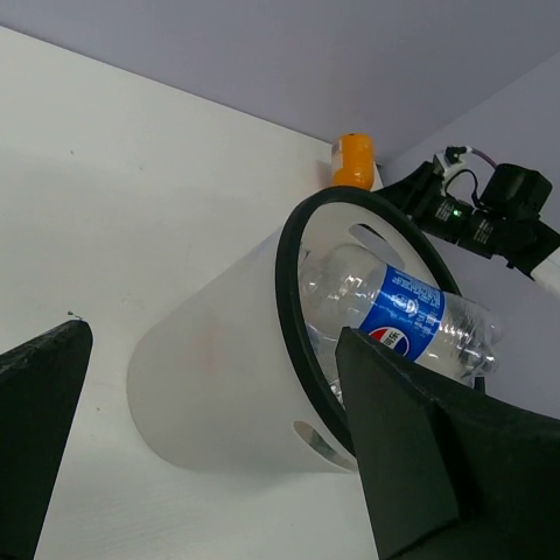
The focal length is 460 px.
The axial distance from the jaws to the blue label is eight centimetres.
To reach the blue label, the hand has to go right.
